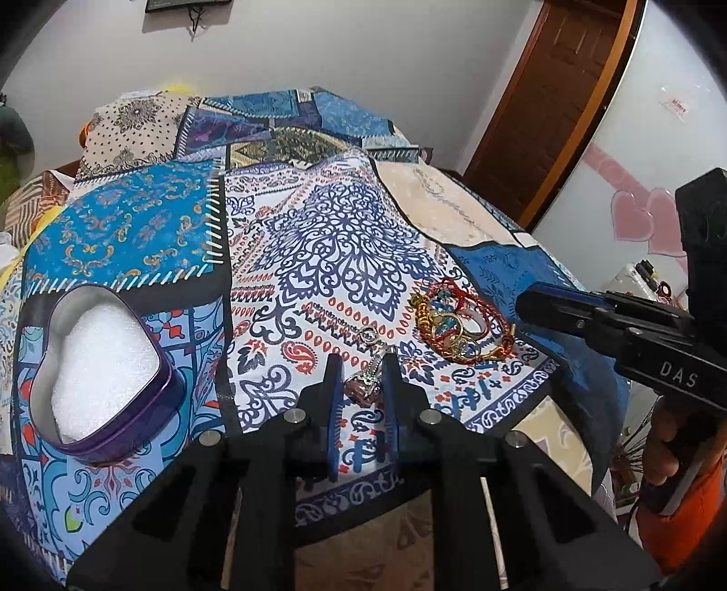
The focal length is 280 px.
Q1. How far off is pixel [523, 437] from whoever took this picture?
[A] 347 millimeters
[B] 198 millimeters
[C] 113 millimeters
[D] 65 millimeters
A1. D

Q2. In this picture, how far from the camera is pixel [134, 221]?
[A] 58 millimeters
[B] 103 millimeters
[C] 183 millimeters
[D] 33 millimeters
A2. C

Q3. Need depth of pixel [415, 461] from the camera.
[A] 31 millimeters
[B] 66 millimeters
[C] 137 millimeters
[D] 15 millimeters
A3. B

